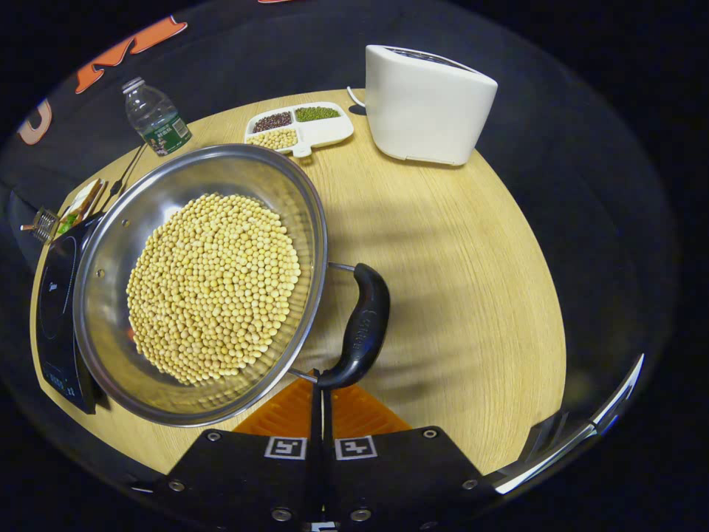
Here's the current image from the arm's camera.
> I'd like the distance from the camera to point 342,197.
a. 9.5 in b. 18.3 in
a. 9.5 in
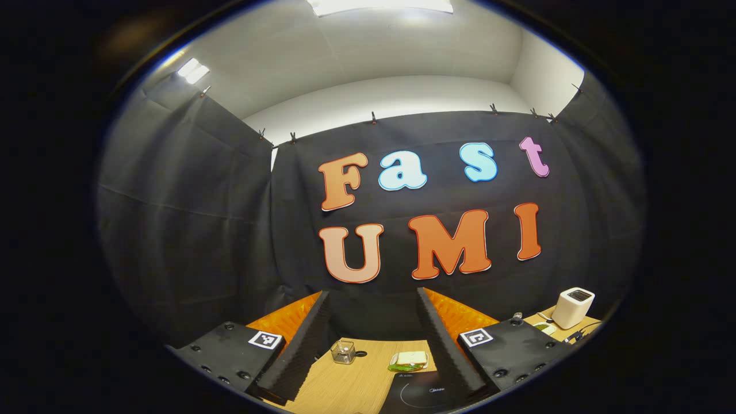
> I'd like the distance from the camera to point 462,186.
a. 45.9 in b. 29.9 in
b. 29.9 in
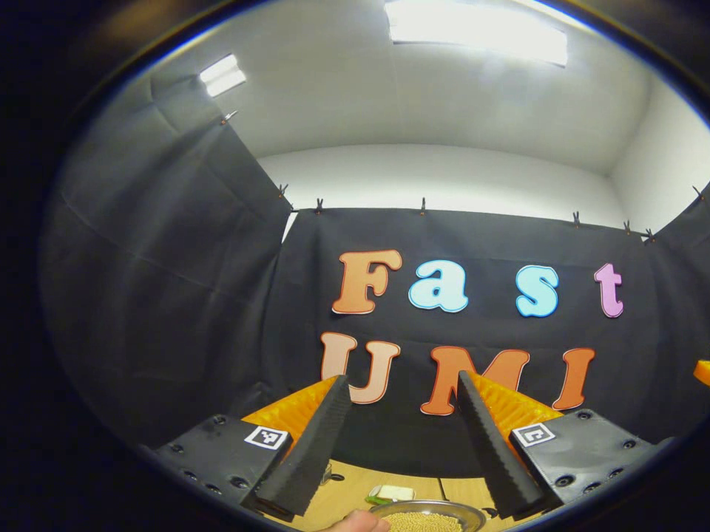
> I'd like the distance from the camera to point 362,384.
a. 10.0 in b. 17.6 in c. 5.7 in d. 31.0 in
d. 31.0 in
